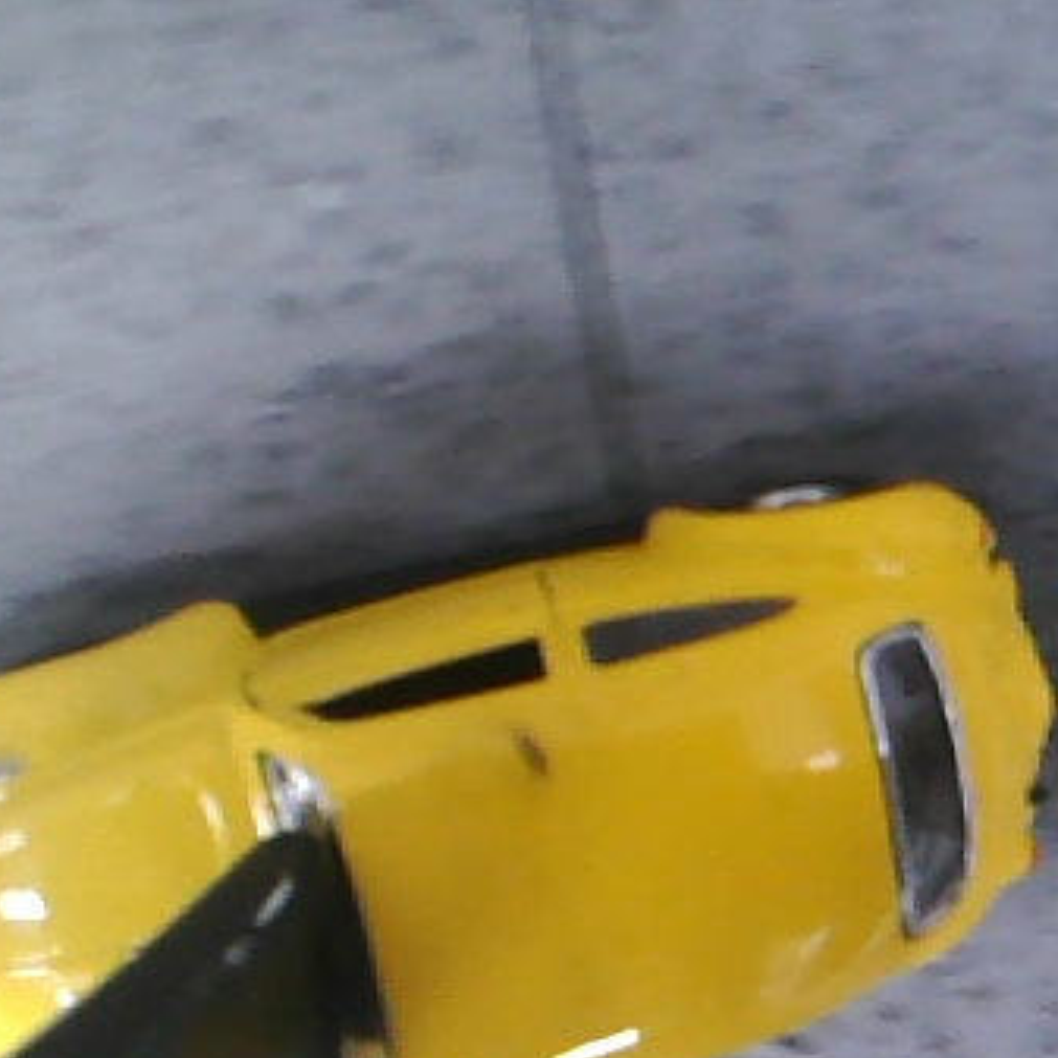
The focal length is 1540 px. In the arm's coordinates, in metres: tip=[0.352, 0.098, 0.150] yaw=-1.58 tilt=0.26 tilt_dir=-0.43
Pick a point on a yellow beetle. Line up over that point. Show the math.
Yellow beetle: pixel (657, 792)
Where the gripper would land: (737, 931)
Offset right in the picture ≈ -0.005 m
Offset up in the picture ≈ 0.011 m
Picture right, in the arm's axes = (cos(yaw), sin(yaw)) = (cos(-1.58), sin(-1.58)) = (-0.009, -1.000)
Picture up, in the arm's axes = (-sin(yaw), cos(yaw)) = (1.000, -0.009)
Move = offset right × picture right + offset up × picture up = -0.005 × (-0.009, -1.000) + 0.011 × (1.000, -0.009) = (0.011, 0.005) m
Target = tip + move = (0.352, 0.098) + (0.011, 0.005) = (0.363, 0.103) m
Distance to move = √(0.011² + 0.005²) = 0.012 m
Lined up already (within 0.02 m)? 0.012 < 0.02, so yes
